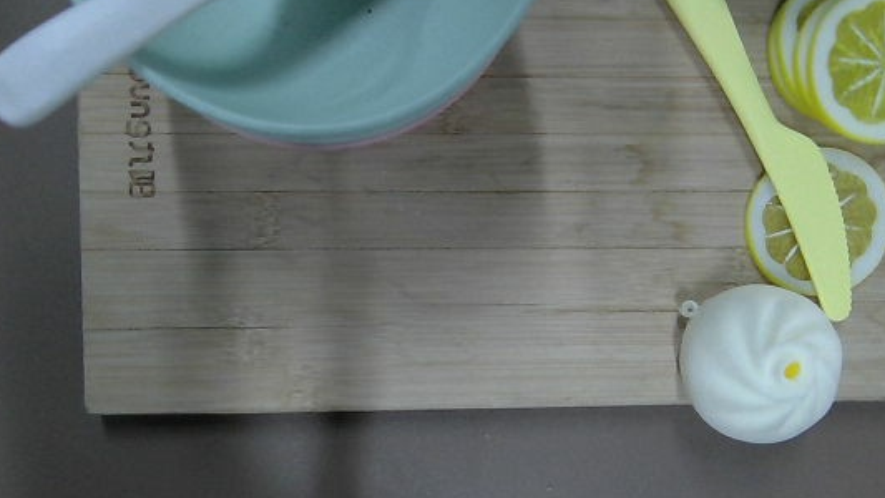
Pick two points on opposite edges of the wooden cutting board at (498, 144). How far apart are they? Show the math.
Physical span ≈ 26.0 cm
Edges: (79, 153), (743, 139)
Span in pixels = √((743 - 79)² + (153 - 139)²) = 664 px
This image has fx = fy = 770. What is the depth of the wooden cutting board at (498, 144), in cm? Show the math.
Depth = focal length × physical span / span in pixels = 770 × 26.0 / 664 = 30.2 cm
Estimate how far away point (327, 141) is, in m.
0.210
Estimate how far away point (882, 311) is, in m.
0.310
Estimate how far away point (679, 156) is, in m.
0.304
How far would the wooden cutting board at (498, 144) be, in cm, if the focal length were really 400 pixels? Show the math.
Depth = focal length × physical span / span in pixels = 400 × 26.0 / 664 = 15.7 cm
